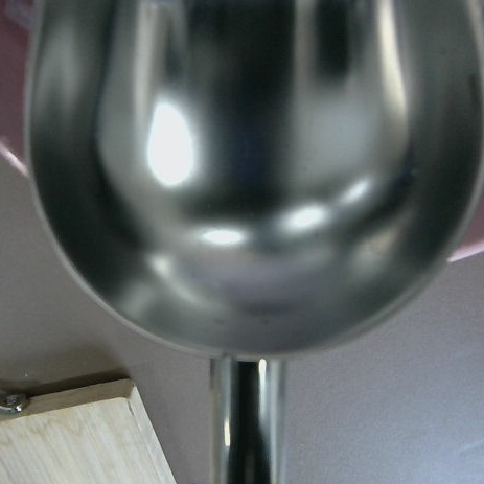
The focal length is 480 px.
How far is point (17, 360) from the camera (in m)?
0.26
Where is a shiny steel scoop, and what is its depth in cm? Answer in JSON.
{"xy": [257, 169], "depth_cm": 12.3}
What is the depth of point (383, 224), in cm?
12.5
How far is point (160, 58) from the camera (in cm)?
12.4
